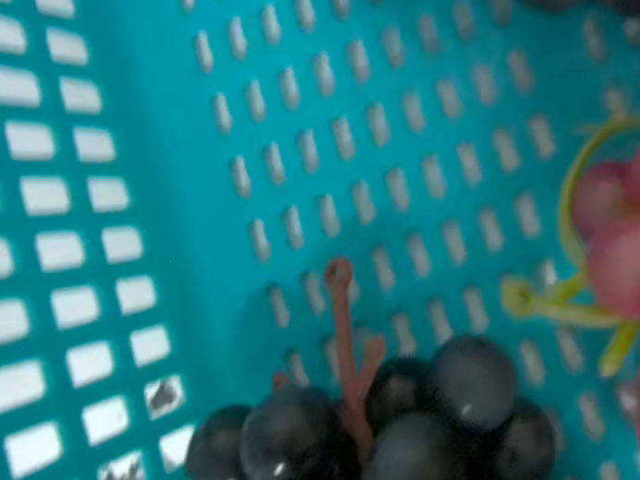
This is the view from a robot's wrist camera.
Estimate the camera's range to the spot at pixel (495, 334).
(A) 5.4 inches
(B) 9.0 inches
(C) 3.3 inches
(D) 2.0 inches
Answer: A
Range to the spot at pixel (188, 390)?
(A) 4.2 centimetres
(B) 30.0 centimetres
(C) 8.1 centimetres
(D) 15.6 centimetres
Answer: D
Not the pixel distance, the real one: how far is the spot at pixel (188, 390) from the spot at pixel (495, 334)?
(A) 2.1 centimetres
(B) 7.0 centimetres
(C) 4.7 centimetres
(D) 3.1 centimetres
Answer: B
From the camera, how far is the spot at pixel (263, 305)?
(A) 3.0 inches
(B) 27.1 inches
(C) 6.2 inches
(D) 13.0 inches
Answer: C
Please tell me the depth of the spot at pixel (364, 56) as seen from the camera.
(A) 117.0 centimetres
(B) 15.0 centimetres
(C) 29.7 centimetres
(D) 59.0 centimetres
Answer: B
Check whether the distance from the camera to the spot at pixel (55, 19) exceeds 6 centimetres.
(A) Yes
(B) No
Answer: A
